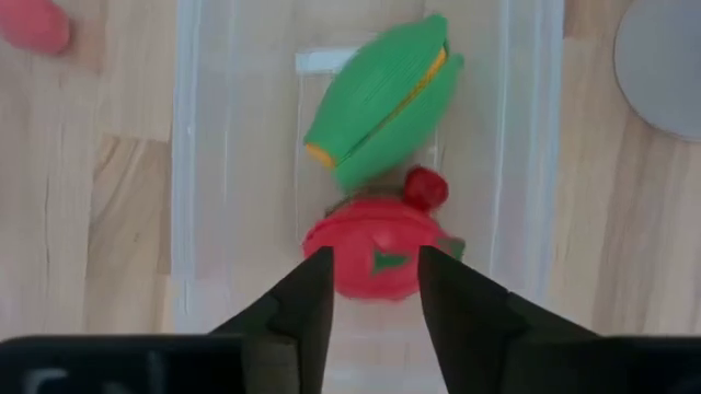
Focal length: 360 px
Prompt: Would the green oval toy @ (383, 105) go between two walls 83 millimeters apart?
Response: yes

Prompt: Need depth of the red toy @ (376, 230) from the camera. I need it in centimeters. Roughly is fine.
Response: 15 centimeters

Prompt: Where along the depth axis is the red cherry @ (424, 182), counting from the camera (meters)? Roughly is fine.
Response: 0.17 meters

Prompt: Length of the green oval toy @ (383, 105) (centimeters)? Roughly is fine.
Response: 8 centimeters

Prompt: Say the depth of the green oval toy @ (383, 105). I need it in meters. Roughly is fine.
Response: 0.15 meters

